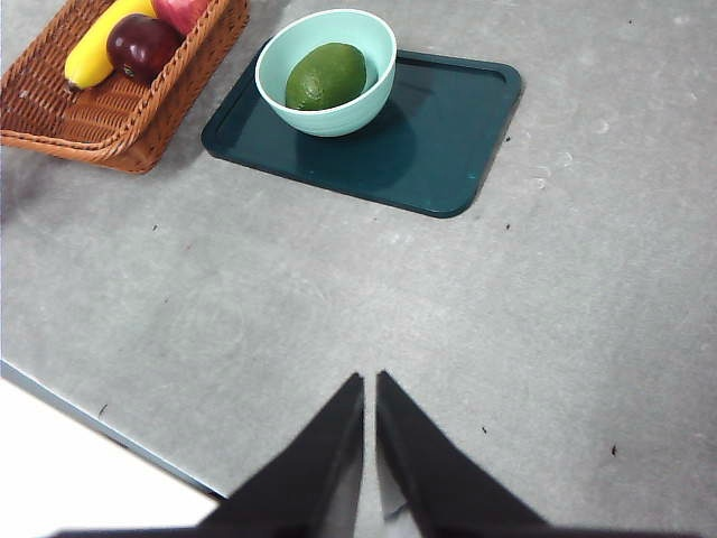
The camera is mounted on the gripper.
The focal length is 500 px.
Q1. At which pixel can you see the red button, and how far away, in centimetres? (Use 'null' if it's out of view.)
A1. null

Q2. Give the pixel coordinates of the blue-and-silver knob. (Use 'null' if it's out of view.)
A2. null

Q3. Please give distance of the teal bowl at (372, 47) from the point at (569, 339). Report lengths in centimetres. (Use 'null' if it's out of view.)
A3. 28.8

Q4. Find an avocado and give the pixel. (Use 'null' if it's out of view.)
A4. (326, 75)

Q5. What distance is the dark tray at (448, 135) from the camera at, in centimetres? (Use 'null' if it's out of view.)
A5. 42.6

